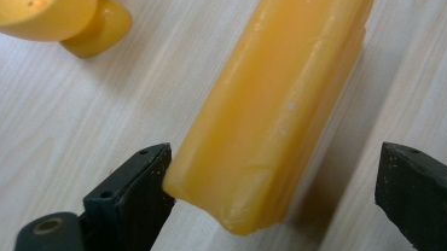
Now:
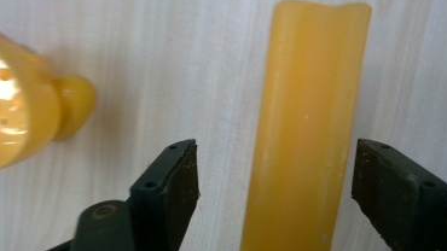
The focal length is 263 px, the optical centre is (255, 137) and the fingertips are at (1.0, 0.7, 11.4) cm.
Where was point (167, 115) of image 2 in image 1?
[184, 55]
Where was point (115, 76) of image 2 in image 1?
[153, 15]
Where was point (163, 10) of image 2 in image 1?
out of view
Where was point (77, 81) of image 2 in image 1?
[120, 7]
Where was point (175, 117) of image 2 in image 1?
[190, 59]
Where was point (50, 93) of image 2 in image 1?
[91, 1]
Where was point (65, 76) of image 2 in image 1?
out of view
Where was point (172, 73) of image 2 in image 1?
[203, 21]
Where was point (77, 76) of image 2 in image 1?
[122, 6]
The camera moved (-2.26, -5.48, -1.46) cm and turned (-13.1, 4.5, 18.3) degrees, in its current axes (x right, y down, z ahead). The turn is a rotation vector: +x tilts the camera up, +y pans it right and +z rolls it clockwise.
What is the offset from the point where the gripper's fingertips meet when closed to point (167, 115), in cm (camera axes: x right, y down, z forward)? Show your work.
Match in image 1: (184, 55)
Lens distortion: small
Without the rotation = (184, 55) rotated by (13.1, -4.5, -18.3) degrees = (118, 15)
Parallax in y = 15 - 115 = -100 px
Pixels from centre = 15 - 137 = -122 px
Depth = (focal length * move down - pixels from centre * move ahead) / parallax = (263 * (-5.48) - (-122) * (-1.46)) / (-100) = (-1441.24 - 178.12) / (-100) = -1619.36 / (-100) = 16.2 cm
Right of the camera = (x - centre x) * depth / focal length = (167 - 255) * 16.2 / 263 = -5.4 cm
Down from the camera = (y - centre y) * depth / focal length = (115 - 137) * 16.2 / 263 = -1.4 cm
Offset = (right, down, depth) - fingertips = (-5.4, -1.4, 16.2) - (1.0, 0.7, 11.4) = (-6.4, -2.1, 4.8) cm
If I closed now, would that point be between the fingertips? no
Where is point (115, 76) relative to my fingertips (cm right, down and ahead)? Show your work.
Match in image 1: (153, 15)
Lens distortion: small
Without the rotation = (153, 15) rotated by (13.1, -4.5, -18.3) degrees = (62, -23)
Parallax in y = -23 - 76 = -99 px
Pixels from centre = -23 - 137 = -160 px
Depth = (focal length * move down - pixels from centre * move ahead) / parallax = (263 * (-5.48) - (-160) * (-1.46)) / (-99) = (-1441.24 - 233.6) / (-99) = -1674.84 / (-99) = 16.9 cm
Right of the camera = (x - centre x) * depth / focal length = (115 - 255) * 16.9 / 263 = -9.0 cm
Down from the camera = (y - centre y) * depth / focal length = (76 - 137) * 16.9 / 263 = -3.9 cm
Offset = (right, down, depth) - fingertips = (-9.0, -3.9, 16.9) - (1.0, 0.7, 11.4) = (-10.0, -4.6, 5.5) cm
If I closed now, would that point be between the fingertips? no
